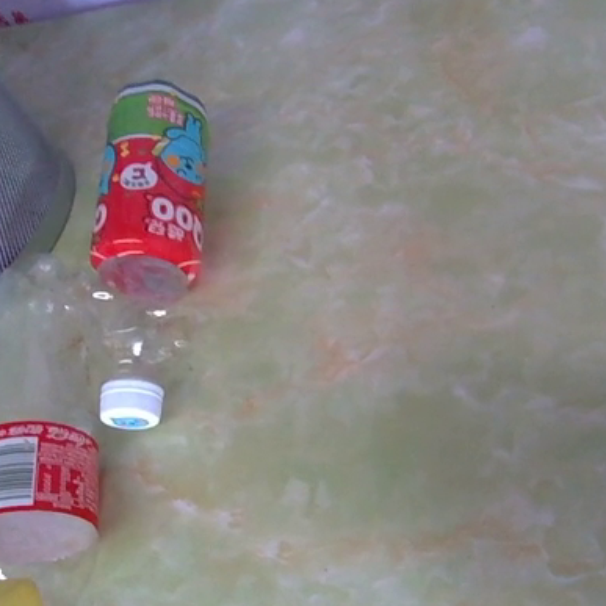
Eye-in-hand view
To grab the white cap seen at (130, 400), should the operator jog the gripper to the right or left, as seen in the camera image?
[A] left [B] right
A
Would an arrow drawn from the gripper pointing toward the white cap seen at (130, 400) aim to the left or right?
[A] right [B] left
B
